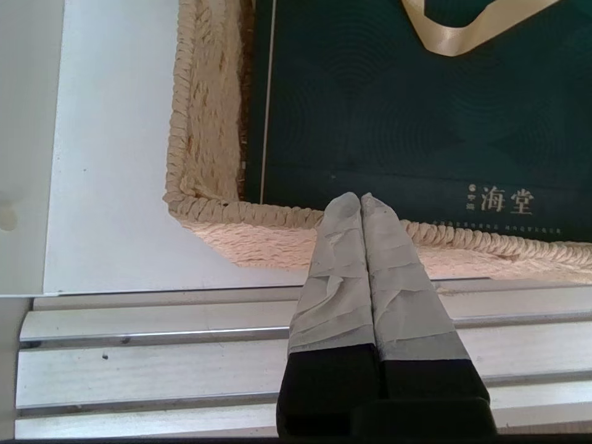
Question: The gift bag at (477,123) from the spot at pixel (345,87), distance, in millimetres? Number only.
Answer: 88

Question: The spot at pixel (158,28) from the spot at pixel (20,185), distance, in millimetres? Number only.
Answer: 129

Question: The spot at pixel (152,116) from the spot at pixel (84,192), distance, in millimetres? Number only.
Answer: 62

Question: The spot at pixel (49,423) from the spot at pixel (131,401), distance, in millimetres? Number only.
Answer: 47

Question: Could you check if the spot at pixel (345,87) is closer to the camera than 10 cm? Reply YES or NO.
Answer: NO

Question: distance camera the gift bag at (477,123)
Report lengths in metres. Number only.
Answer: 0.251

